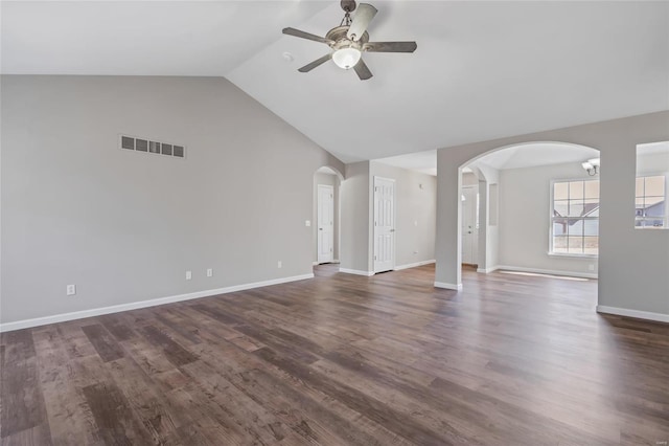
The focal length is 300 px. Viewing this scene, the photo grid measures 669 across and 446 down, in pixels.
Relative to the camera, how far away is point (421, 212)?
28.2ft

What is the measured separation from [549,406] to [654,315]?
3105mm

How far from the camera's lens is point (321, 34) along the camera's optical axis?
372cm

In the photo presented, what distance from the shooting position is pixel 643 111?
379 cm

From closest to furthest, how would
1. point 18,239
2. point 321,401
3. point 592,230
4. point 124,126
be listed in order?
point 321,401
point 18,239
point 124,126
point 592,230

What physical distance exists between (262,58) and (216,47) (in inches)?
28.8

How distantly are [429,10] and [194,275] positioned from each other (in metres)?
4.79

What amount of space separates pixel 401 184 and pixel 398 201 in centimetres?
47

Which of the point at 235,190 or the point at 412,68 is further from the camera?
the point at 235,190

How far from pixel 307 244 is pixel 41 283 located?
13.7 ft

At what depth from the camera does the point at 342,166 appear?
287 inches

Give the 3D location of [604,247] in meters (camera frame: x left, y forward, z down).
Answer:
(-3.65, 4.09, 0.33)

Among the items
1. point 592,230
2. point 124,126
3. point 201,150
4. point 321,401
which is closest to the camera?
point 321,401

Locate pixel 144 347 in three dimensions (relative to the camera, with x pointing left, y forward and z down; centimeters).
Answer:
(189, 301, 123)

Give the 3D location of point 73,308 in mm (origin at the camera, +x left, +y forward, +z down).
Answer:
(3325, 3852, 1086)

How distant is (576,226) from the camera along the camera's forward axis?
6777 millimetres

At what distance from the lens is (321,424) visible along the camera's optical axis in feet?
6.09

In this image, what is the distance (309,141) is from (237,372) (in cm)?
507

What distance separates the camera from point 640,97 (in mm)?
3596

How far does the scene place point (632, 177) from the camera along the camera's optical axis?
389cm

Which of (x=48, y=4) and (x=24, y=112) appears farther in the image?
(x=24, y=112)

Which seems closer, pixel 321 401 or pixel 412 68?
pixel 321 401

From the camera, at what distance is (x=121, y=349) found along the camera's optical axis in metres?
2.96
